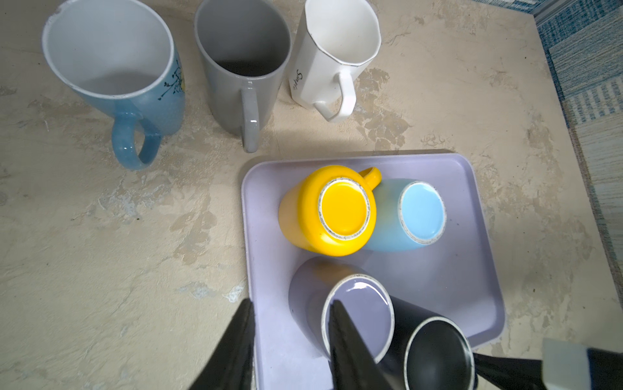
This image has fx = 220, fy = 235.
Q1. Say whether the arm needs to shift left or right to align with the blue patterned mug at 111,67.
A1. Left, as far as I can tell.

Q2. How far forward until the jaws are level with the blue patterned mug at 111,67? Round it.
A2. About 18 cm.

